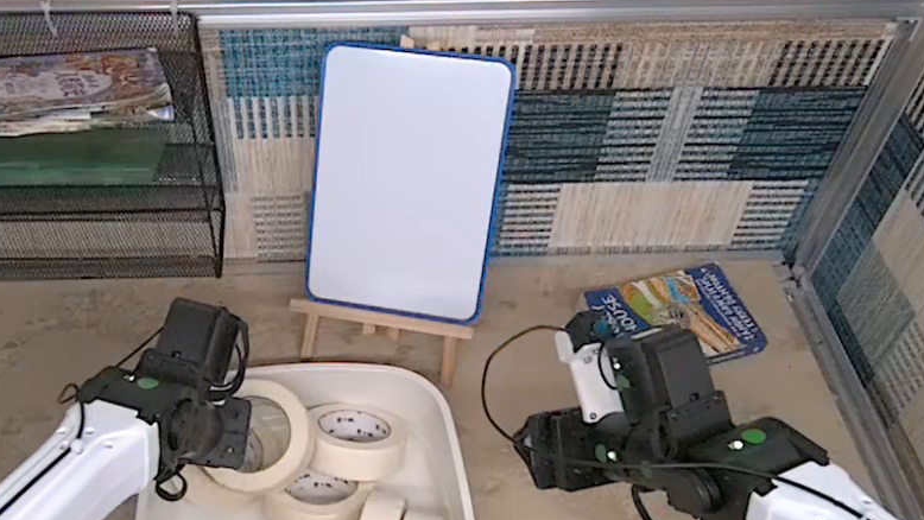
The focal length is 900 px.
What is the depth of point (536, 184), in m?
1.193
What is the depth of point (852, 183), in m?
1.160
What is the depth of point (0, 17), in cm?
94.2
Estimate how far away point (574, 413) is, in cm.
76.5
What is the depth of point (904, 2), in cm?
97.5
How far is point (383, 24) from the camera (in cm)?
100.9
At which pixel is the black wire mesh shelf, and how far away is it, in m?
(84, 146), 1.060 m
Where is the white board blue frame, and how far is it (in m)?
(409, 164), 1.013 m
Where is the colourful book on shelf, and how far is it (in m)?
(68, 86), 0.878 m
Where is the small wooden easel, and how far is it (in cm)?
(450, 333), 105.8 cm
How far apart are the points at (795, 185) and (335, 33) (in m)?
0.649
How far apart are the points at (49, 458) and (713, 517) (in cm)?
43.8
